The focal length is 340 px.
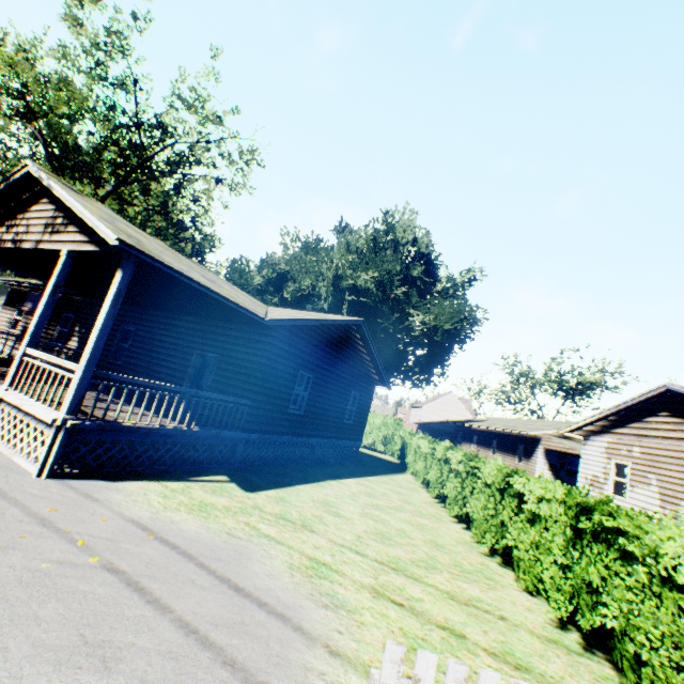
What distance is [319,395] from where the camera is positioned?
14.4 metres

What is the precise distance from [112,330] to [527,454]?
95.2 feet

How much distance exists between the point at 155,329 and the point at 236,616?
12.3 m

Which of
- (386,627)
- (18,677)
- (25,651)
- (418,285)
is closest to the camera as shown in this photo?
(18,677)

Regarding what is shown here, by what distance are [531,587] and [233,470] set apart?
7.85m

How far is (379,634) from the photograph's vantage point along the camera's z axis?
4.34 m

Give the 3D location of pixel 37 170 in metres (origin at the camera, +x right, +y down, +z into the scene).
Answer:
(-7.71, -4.35, 8.67)

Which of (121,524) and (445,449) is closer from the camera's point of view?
(121,524)

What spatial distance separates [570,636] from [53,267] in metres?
15.7

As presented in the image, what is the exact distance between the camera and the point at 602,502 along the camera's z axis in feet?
18.1

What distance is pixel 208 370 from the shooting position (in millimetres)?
21734

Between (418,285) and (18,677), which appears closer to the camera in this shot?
(18,677)

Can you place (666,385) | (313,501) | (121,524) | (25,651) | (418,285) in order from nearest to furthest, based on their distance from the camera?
(25,651) < (121,524) < (313,501) < (666,385) < (418,285)

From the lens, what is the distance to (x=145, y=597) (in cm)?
386

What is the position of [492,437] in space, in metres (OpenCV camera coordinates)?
(14.86, 9.47, 33.84)

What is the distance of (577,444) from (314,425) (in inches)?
847

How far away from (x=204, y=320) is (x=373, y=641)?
11.2m

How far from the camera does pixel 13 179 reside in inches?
375

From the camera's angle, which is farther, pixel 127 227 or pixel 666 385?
pixel 666 385

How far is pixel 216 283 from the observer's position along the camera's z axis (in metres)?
10.5

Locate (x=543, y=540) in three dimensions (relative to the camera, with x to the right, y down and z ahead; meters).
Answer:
(4.13, 4.06, 7.00)

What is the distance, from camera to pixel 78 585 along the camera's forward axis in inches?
149

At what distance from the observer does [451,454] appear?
1245 cm
